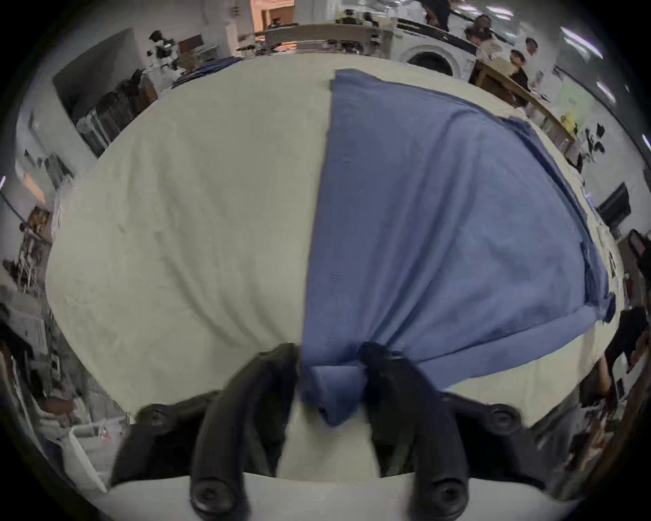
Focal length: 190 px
the point at <378, 214> range from camera (cm): 16.7
the point at <341, 401> distance from viewpoint (cm): 11.0
farther from camera (the point at <414, 213> vs the point at <182, 268>): point at <414, 213>
the point at <414, 213>–the point at <182, 268> distance (cm): 21.2
the point at <195, 190> observed depth (cm): 15.1
straight-line distance the point at <200, 142> to the point at <389, 173> (cm): 22.5
the point at <200, 142> camera distance (cm): 17.4
camera-to-point at <389, 173> distance (cm): 17.5
